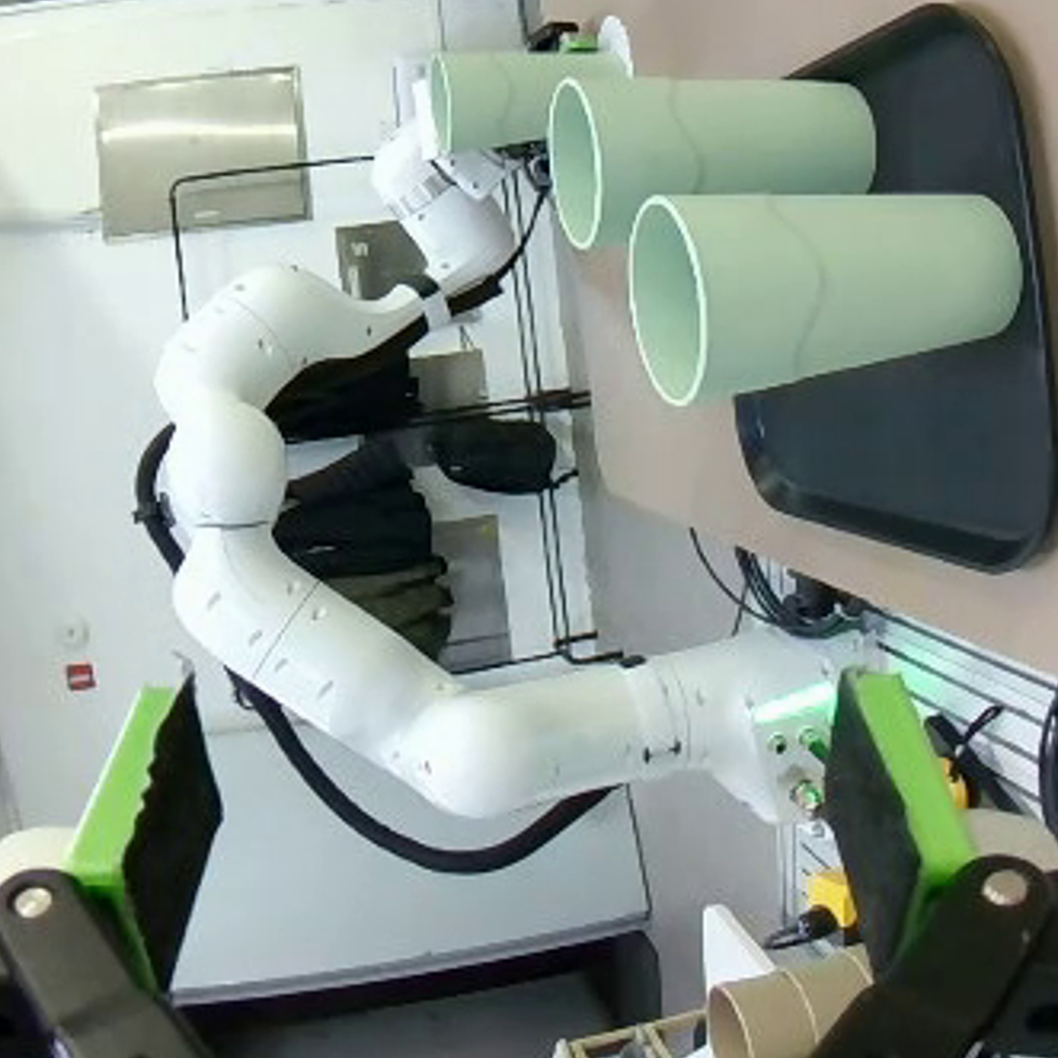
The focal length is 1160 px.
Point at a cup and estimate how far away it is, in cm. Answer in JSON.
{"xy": [762, 292], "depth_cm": 43.5}
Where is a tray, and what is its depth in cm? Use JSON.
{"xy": [925, 452], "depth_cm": 57.5}
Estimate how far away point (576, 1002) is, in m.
4.842
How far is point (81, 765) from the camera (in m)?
4.104
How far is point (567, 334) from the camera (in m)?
4.357
